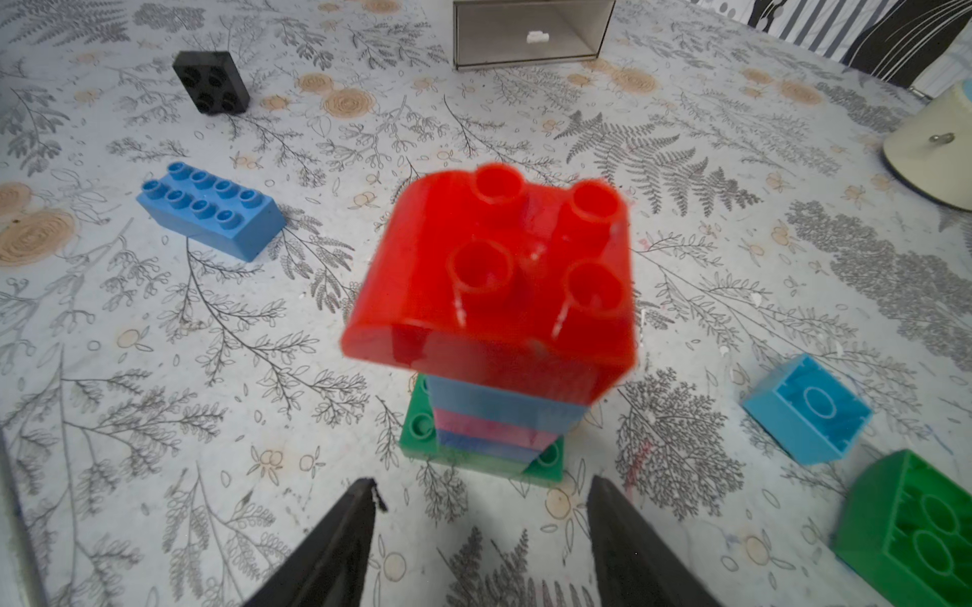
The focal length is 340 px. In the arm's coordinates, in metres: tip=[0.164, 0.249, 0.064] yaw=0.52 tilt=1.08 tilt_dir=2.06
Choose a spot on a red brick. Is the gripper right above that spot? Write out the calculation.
Red brick: pixel (494, 272)
Spot straight below the gripper: (474, 517)
Offset right in the image ≈ -0.004 m
Offset up in the image ≈ 0.019 m
Image right, in the arm's axes = (cos(yaw), sin(yaw)) = (cos(0.52), sin(0.52)) = (0.868, 0.497)
Image up, in the arm's axes = (-sin(yaw), cos(yaw)) = (-0.497, 0.868)
Move = offset right × image right + offset up × image up = -0.004 × (0.868, 0.497) + 0.019 × (-0.497, 0.868) = (-0.013, 0.015) m
Target = tip + move = (0.164, 0.249) + (-0.013, 0.015) = (0.151, 0.264) m
Distance to move = √((-0.013)² + 0.015²) = 0.01985 m
Lined up (within 0.02 m)? 0.01985 < 0.02, so yes
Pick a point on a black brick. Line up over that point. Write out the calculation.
Black brick: pixel (212, 82)
Spot straight below the gripper: (474, 517)
Offset right in the image ≈ -0.192 m
Offset up in the image ≈ 0.241 m
Image right, in the arm's axes = (cos(yaw), sin(yaw)) = (cos(0.52), sin(0.52)) = (0.868, 0.497)
Image up, in the arm's axes = (-sin(yaw), cos(yaw)) = (-0.497, 0.868)
Move = offset right × image right + offset up × image up = -0.192 × (0.868, 0.497) + 0.241 × (-0.497, 0.868) = (-0.286, 0.114) m
Target = tip + move = (0.164, 0.249) + (-0.286, 0.114) = (-0.122, 0.363) m
Distance to move = √((-0.286)² + 0.114²) = 0.308 m
Lined up before moving (within 0.02 m)? 0.308 ≥ 0.02, so no
